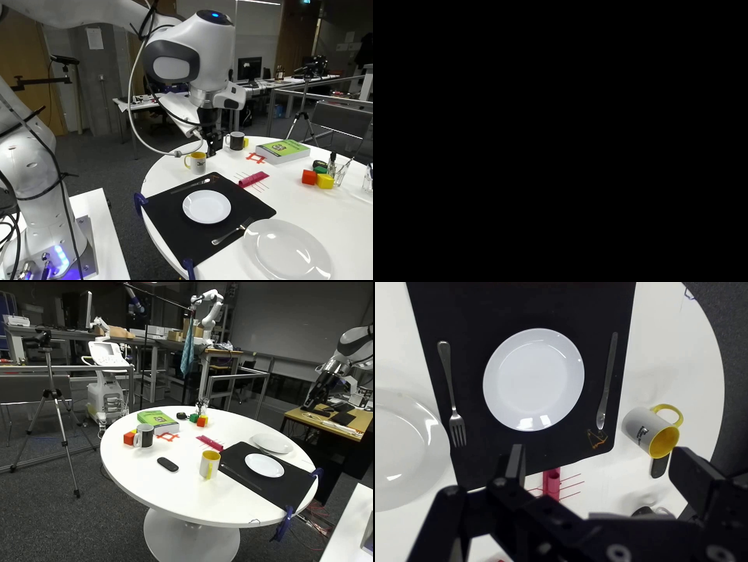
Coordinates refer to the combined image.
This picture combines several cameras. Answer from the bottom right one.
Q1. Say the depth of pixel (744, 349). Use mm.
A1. 1870 mm

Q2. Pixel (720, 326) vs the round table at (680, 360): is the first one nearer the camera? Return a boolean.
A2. false

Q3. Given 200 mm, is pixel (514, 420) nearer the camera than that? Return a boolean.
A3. false

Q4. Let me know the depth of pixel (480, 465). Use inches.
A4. 20.5 in

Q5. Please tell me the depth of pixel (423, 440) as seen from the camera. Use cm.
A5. 44.2 cm

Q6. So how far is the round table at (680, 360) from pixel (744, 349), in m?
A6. 1.610 m

